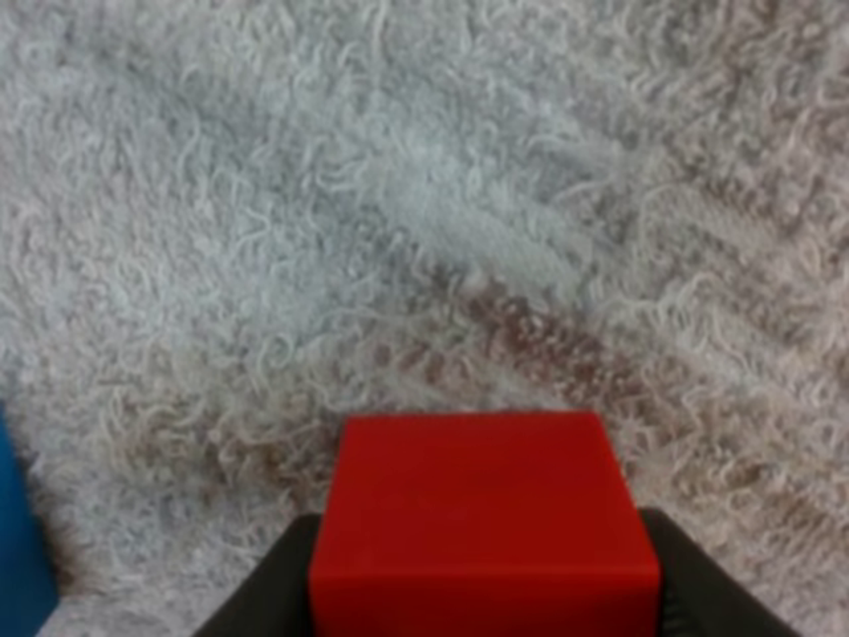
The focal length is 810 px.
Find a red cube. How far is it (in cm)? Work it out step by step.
Position in the image: (480, 510)
Edge pixels: (321, 524), (642, 524)
Apparent span = 642 - 321 = 321 px
Physical span ≈ 3.5 cm
Distance from the camera = focal length × physical span / apparent span = 810 × 3.5 / 321 = 8.8 cm
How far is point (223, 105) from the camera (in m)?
0.103
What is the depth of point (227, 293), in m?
0.115
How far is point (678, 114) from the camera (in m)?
0.101
